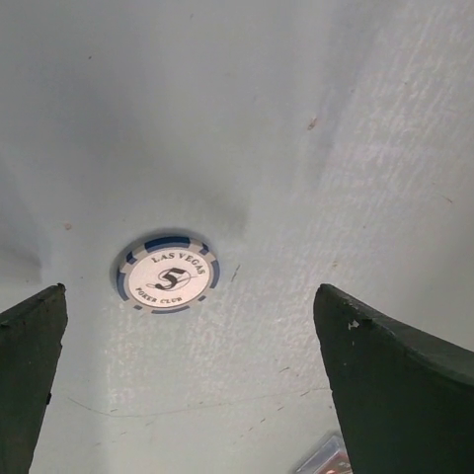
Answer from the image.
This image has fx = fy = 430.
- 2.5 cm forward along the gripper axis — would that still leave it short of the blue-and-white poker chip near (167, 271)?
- No
